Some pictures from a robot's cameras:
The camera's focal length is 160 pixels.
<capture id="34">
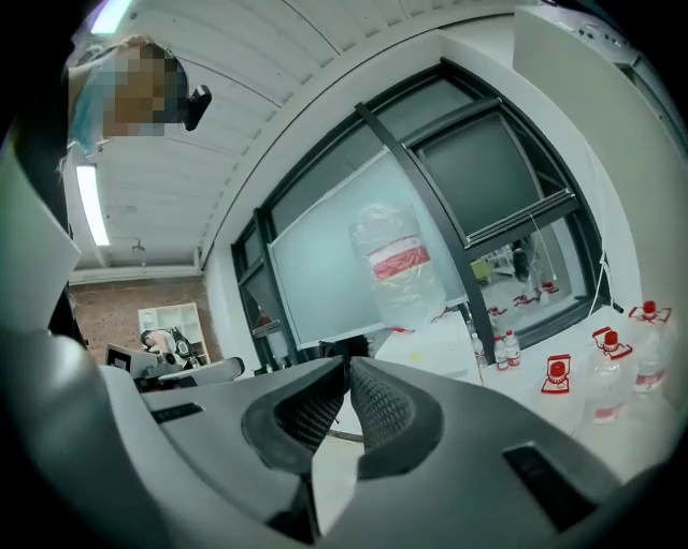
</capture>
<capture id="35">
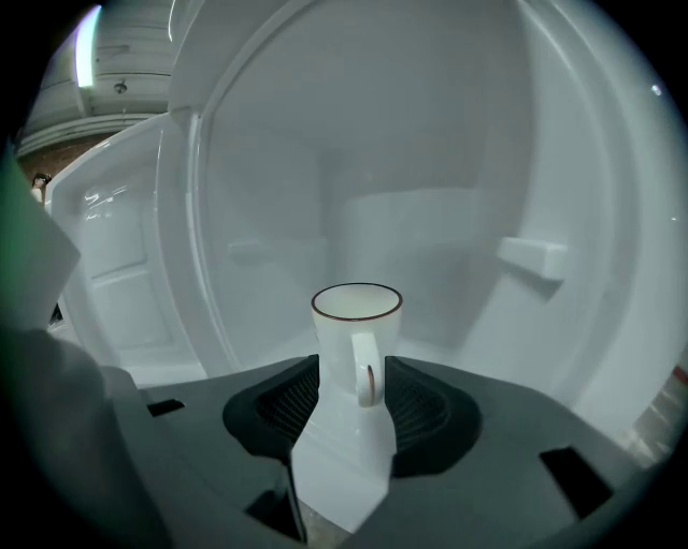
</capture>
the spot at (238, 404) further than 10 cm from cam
no
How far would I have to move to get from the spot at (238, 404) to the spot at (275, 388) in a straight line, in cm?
1.7
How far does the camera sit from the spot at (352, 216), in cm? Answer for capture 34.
134.6
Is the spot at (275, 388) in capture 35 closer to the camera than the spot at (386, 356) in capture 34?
yes
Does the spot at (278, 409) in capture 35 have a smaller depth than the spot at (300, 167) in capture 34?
yes
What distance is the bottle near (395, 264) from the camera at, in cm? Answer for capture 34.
51.3
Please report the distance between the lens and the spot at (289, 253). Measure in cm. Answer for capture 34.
180.2
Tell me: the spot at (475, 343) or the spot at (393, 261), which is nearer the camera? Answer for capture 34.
spot at (393, 261)
